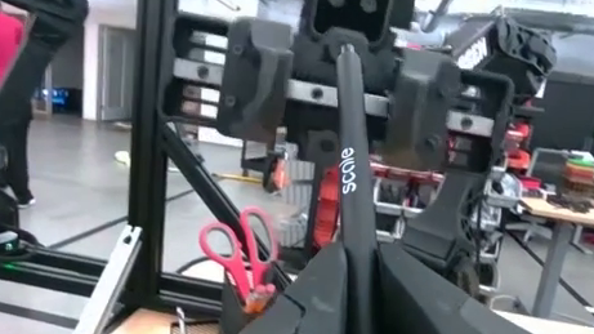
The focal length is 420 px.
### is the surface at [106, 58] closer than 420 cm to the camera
No

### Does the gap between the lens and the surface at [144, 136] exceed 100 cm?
No

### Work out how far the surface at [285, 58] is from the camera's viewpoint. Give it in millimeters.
203 mm

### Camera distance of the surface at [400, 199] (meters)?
2.051 m

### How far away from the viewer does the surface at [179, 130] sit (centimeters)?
48.5 cm

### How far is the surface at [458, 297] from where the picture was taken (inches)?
2.8 in

